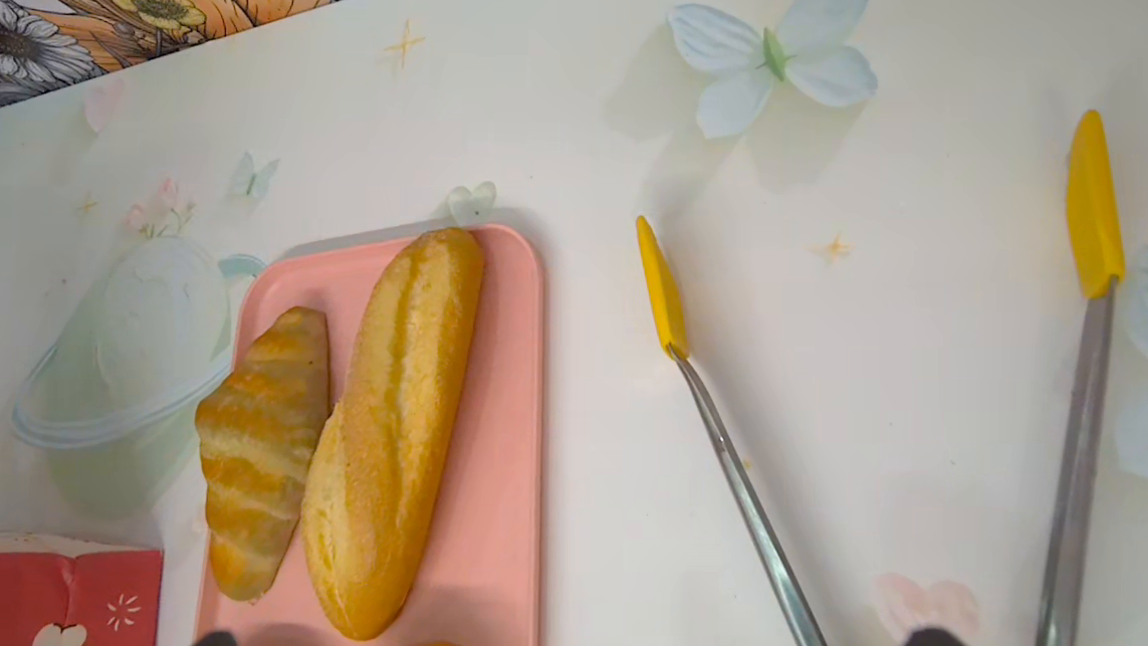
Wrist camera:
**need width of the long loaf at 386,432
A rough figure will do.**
0.06 m

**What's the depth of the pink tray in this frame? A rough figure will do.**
0.34 m

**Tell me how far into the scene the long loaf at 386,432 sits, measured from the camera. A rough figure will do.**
0.33 m

